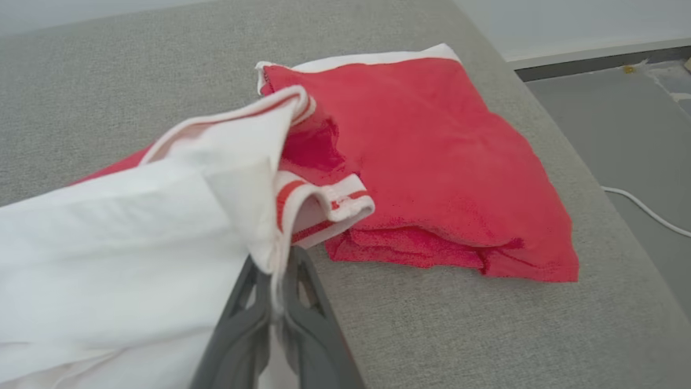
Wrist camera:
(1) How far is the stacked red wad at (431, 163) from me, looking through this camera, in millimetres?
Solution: 225 mm.
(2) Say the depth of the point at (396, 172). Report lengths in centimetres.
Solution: 21.0 cm.
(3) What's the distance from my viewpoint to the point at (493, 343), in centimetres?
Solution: 21.3 cm.
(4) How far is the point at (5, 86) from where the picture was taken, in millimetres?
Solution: 278 mm.
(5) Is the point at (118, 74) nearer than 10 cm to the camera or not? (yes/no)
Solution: No.
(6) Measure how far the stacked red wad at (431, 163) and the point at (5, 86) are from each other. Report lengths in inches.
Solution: 12.9 in.
